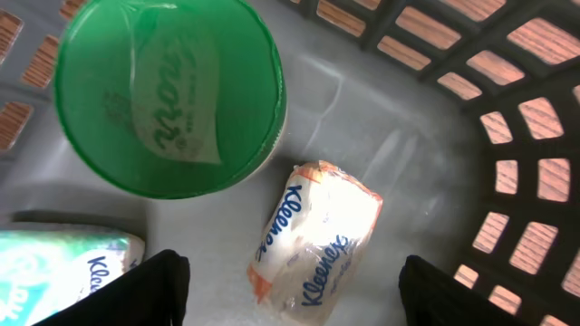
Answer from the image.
Wrist camera up/down from the gripper's centerline toward the green-lidded jar at (169,90): up
the green-lidded jar at (169,90) along-axis offset from the jaw tips: 0.015 metres
lateral move to align with the green-lidded jar at (169,90): left: 0.034 metres
